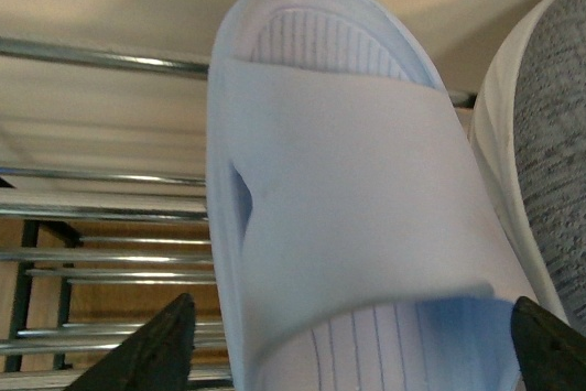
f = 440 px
Which way should I slide the picture under the crop box to centre the rack bars at [85, 56], left or right?
(1) left (2) right
(2) right

For someone facing the lens head-on, which arm, left or right, could reach the rack bars at [85, 56] without crossing their body?
(1) right (2) left
(1) right

